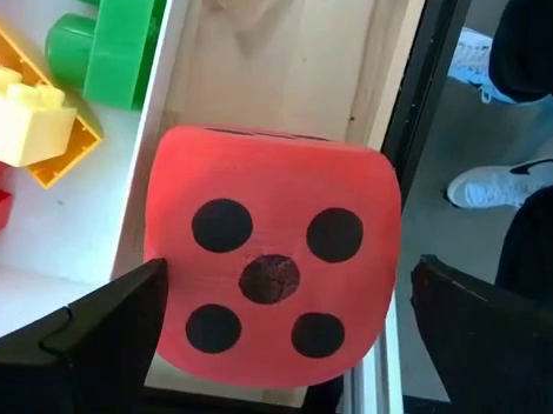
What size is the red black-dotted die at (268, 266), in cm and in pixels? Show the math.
Physical size ≈ 7.8 cm
Opposite edges: (259, 386), (280, 134)
Size in pixels = sqrt((280 - 259)^2 + (386 - 134)^2) = 253 px
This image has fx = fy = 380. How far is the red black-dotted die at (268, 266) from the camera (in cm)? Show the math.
Depth = focal length * physical size / size in pixels = 380 * 7.8 / 253 = 11.7 cm
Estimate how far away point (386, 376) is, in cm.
16.2
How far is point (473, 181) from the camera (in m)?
0.867
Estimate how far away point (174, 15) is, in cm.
12.9
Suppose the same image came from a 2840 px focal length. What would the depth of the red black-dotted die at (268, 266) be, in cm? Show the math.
Depth = focal length * physical size / size in pixels = 2840 * 7.8 / 253 = 87.6 cm
